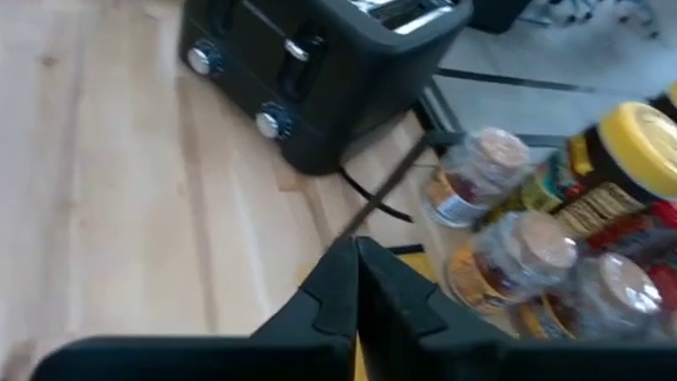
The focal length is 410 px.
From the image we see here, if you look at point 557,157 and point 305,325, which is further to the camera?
point 557,157

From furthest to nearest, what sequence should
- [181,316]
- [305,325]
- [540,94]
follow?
1. [540,94]
2. [181,316]
3. [305,325]

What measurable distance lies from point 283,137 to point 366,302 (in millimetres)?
341

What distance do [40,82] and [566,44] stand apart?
135.24 inches

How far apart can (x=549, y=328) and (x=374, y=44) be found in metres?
0.232

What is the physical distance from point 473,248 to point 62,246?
29.7cm

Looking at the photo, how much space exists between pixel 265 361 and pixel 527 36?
3.287 metres

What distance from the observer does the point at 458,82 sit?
2157 millimetres

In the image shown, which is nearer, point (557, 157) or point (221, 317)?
point (557, 157)

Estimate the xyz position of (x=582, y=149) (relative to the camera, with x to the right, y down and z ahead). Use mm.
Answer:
(121, -20, 207)

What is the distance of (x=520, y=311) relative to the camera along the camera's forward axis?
23.4 centimetres

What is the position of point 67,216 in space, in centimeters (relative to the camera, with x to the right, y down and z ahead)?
(-21.9, 2.1, 31.4)

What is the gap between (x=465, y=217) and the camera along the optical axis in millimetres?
253

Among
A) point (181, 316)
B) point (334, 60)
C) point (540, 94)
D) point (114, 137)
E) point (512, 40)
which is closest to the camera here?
point (181, 316)

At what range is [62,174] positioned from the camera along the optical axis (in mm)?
331

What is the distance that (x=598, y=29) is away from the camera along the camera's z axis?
3.455 m

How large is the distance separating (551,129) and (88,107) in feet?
7.667

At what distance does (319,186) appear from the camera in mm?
433

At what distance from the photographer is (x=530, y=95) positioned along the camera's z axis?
7.810 ft

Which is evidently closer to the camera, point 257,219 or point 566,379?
point 566,379

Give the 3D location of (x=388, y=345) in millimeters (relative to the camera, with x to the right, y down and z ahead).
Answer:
(9, 28, 73)

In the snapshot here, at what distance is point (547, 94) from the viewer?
2472mm

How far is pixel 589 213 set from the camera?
21.0 centimetres
